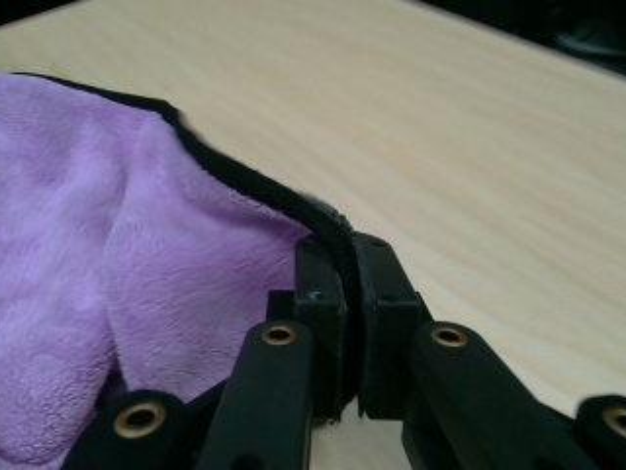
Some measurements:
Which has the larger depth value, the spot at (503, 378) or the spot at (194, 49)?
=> The spot at (194, 49).
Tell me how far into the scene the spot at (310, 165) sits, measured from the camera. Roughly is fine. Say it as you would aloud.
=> Twenty-seven centimetres.
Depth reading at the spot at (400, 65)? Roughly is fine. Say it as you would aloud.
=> Thirty-five centimetres.
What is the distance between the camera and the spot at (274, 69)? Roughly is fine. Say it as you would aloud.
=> Thirty-five centimetres.
